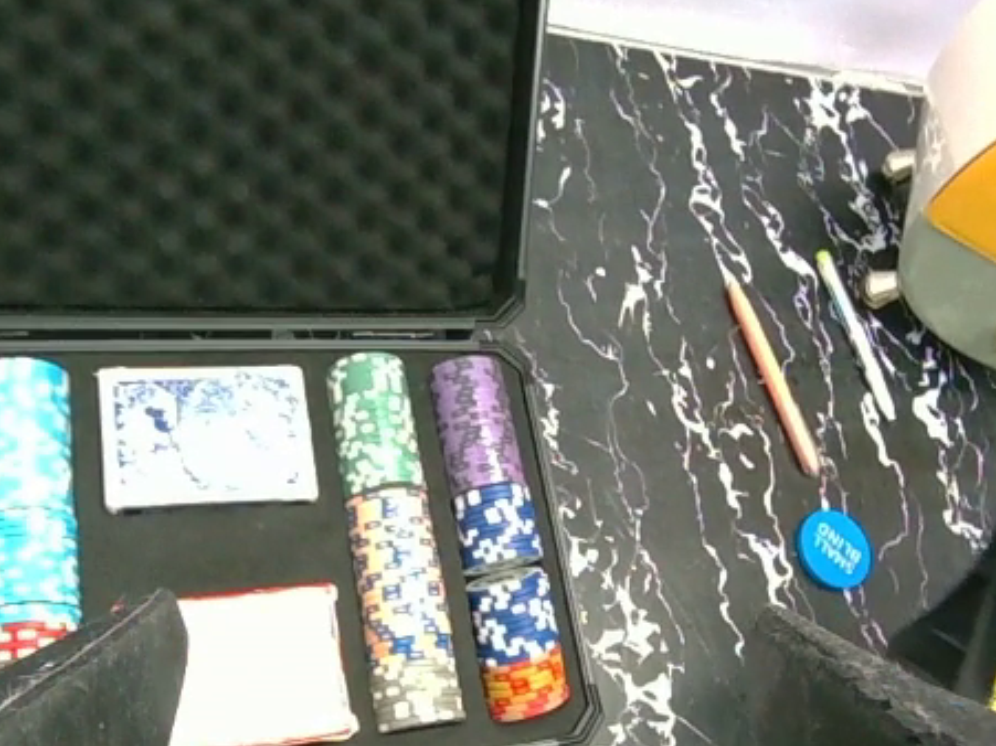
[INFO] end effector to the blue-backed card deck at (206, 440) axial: 208 mm
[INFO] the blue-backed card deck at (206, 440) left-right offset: left by 116 mm
